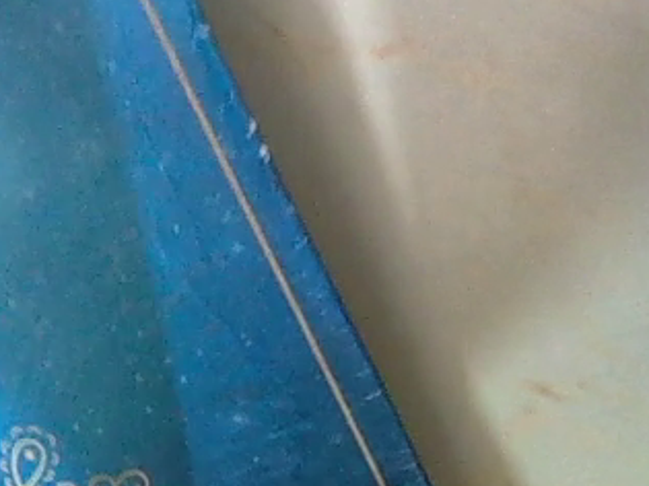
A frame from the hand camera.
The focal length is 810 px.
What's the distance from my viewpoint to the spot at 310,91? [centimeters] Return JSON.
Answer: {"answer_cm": 10}
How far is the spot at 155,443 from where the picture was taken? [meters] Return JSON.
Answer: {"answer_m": 0.09}
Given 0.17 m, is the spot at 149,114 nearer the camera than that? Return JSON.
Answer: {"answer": true}
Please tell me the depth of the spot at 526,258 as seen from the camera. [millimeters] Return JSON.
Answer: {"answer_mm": 89}
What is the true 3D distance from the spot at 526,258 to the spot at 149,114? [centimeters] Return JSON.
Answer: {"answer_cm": 4}
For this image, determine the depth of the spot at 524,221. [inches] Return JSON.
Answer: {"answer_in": 3}
